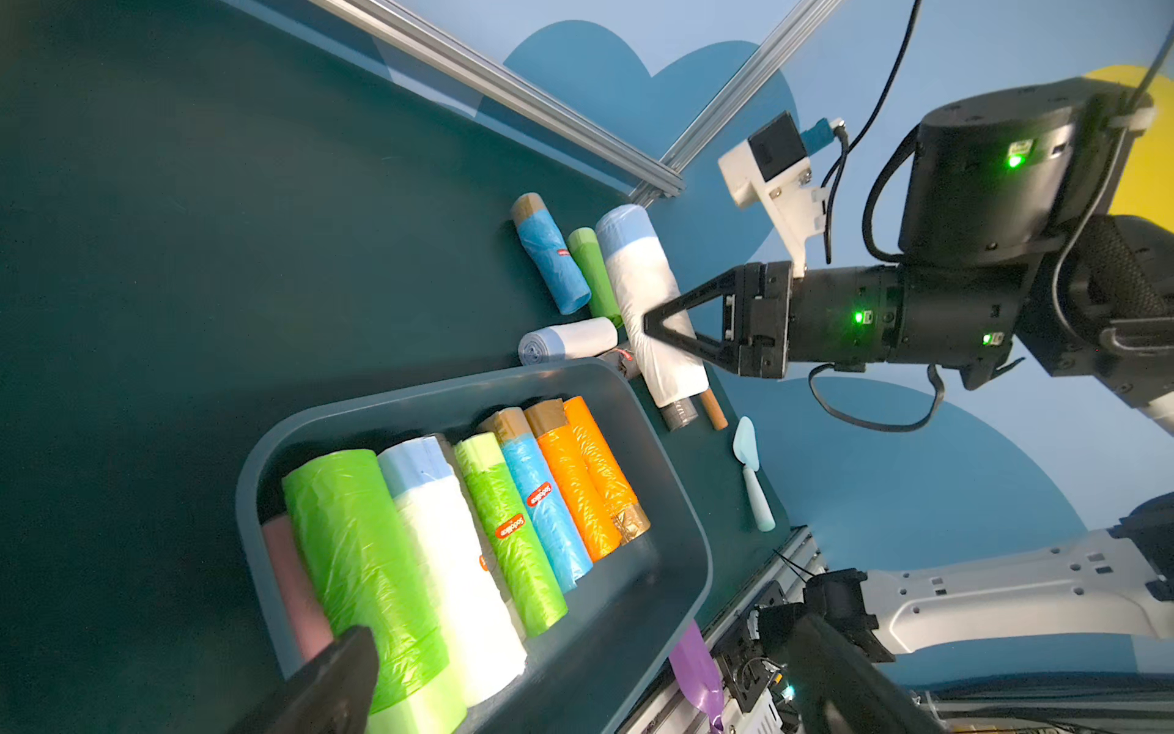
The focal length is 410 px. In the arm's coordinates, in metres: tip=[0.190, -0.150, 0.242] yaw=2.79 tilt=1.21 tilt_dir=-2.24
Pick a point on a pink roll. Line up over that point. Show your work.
Pink roll: at (303, 610)
Where the gripper would land: (329, 682)
Offset right in the picture ≈ -0.032 m
Offset up in the picture ≈ 0.026 m
Picture right, in the arm's axes = (cos(yaw), sin(yaw)) = (cos(2.79), sin(2.79)) = (-0.939, 0.344)
Picture up, in the arm's axes = (-sin(yaw), cos(yaw)) = (-0.344, -0.939)
Move = offset right × picture right + offset up × picture up = -0.032 × (-0.939, 0.344) + 0.026 × (-0.344, -0.939) = (0.021, -0.035) m
New position = tip + move = (0.190, -0.150) + (0.021, -0.035) = (0.211, -0.185) m
Distance to move = √(0.021² + (-0.035)²) = 0.041 m
Lined up before the move (within 0.02 m)? 0.041 ≥ 0.02, so no
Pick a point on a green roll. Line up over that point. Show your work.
Green roll: at (527, 572)
Where the gripper would land: (329, 682)
Offset right in the picture ≈ 0.101 m
Offset up in the picture ≈ 0.064 m
Picture right, in the arm's axes = (cos(yaw), sin(yaw)) = (cos(2.79), sin(2.79)) = (-0.939, 0.344)
Picture up, in the arm's axes = (-sin(yaw), cos(yaw)) = (-0.344, -0.939)
Move = offset right × picture right + offset up × picture up = 0.101 × (-0.939, 0.344) + 0.064 × (-0.344, -0.939) = (-0.117, -0.025) m
New position = tip + move = (0.190, -0.150) + (-0.117, -0.025) = (0.073, -0.175) m
Distance to move = √((-0.117)² + (-0.025)²) = 0.120 m
Lined up before the move (within 0.02 m)? 0.120 ≥ 0.02, so no
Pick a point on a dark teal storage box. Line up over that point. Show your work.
Dark teal storage box: at (597, 659)
Where the gripper would land: (329, 682)
Offset right in the picture ≈ 0.193 m
Offset up in the picture ≈ 0.020 m
Picture right, in the arm's axes = (cos(yaw), sin(yaw)) = (cos(2.79), sin(2.79)) = (-0.939, 0.344)
Picture up, in the arm's axes = (-sin(yaw), cos(yaw)) = (-0.344, -0.939)
Move = offset right × picture right + offset up × picture up = 0.193 × (-0.939, 0.344) + 0.020 × (-0.344, -0.939) = (-0.188, 0.048) m
New position = tip + move = (0.190, -0.150) + (-0.188, 0.048) = (0.002, -0.102) m
Distance to move = √((-0.188)² + 0.048²) = 0.194 m
Lined up before the move (within 0.02 m)? 0.194 ≥ 0.02, so no
